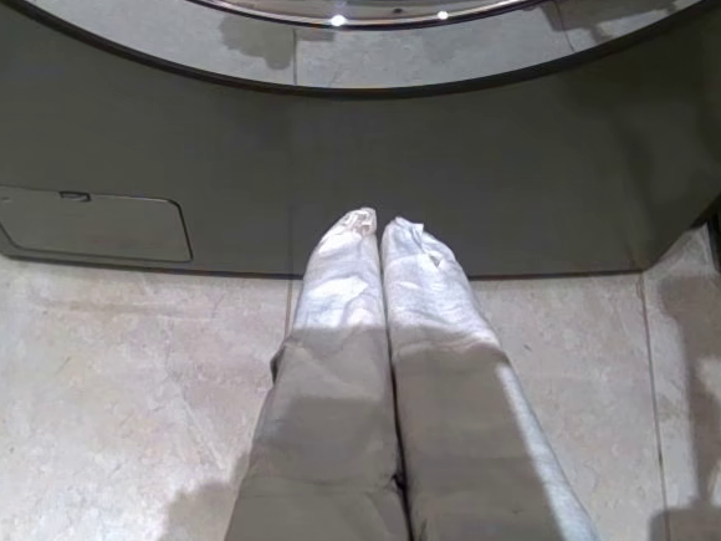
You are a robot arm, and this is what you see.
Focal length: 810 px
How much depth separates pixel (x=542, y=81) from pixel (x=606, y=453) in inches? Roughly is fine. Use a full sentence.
With pixel (x=542, y=81) set to zero depth, pixel (x=606, y=453) sits at 9 inches.

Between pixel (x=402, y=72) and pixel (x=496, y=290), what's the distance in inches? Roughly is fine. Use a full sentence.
Going straight from pixel (x=402, y=72) to pixel (x=496, y=290) covers 14 inches.

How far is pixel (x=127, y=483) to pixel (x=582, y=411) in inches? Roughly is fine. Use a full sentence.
Measured point to point, pixel (x=127, y=483) and pixel (x=582, y=411) are 16 inches apart.

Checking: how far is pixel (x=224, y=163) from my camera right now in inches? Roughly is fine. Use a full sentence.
The distance between the camera and pixel (x=224, y=163) comes out to 23 inches.

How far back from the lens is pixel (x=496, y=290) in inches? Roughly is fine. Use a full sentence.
Along the camera's viewing axis, pixel (x=496, y=290) is 31 inches out.

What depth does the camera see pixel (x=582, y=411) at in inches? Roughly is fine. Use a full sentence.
From the lens, pixel (x=582, y=411) is about 29 inches away.

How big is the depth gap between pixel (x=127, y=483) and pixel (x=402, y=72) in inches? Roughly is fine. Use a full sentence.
Pixel (x=127, y=483) is farther from the camera than pixel (x=402, y=72) by 8 inches.

